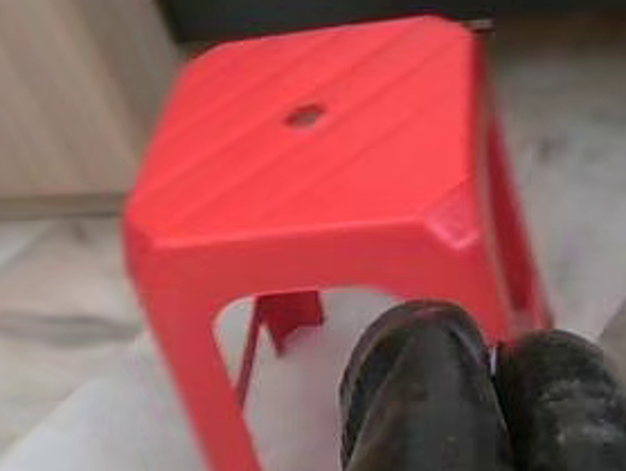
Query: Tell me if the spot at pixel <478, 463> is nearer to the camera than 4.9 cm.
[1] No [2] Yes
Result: 1
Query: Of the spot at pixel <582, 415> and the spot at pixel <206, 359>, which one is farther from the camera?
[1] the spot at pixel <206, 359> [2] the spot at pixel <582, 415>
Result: 1
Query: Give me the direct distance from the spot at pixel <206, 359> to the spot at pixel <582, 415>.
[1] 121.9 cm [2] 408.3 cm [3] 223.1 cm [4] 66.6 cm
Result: 4
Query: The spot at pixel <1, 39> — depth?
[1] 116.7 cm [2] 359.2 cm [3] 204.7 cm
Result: 1
